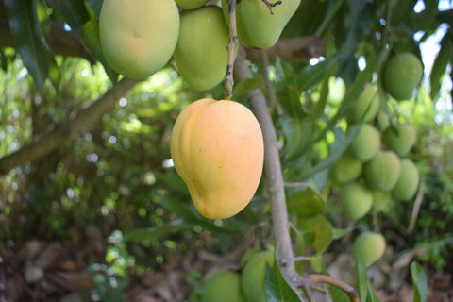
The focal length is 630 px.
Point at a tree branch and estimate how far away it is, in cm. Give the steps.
Location: (271, 176)
Endpoints: (243, 53), (293, 285)
Span in the image = √((293 - 243)² + (285 - 53)²) = 237 px
Real span ≈ 29.9 cm
Depth = focal length × real span / span in the image = 630 × 29.9 / 237 = 79.5 cm
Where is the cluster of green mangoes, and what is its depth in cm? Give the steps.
Location: (374, 167)
Endpoints: (366, 265), (376, 86)
Span in the image = √((376 - 366)² + (265 - 86)²) = 179 px
Real span ≈ 33.9 cm
Depth = focal length × real span / span in the image = 630 × 33.9 / 179 = 119.3 cm
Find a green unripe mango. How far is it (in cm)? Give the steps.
Location: (202, 47)
Endpoints: (200, 90), (204, 7)
Span in the image = √((204 - 200)² + (90 - 7)²) = 83 px
Real span ≈ 8.7 cm
Depth = focal length × real span / span in the image = 630 × 8.7 / 83 = 66.0 cm
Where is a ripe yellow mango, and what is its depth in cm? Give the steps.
Location: (218, 156)
Endpoints: (210, 99), (226, 217)
Span in the image = √((226 - 210)² + (217 - 99)²) = 119 px
Real span ≈ 10.9 cm
Depth = focal length × real span / span in the image = 630 × 10.9 / 119 = 57.7 cm
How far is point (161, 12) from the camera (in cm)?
59.9
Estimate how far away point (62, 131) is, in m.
1.325
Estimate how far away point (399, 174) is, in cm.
117.8
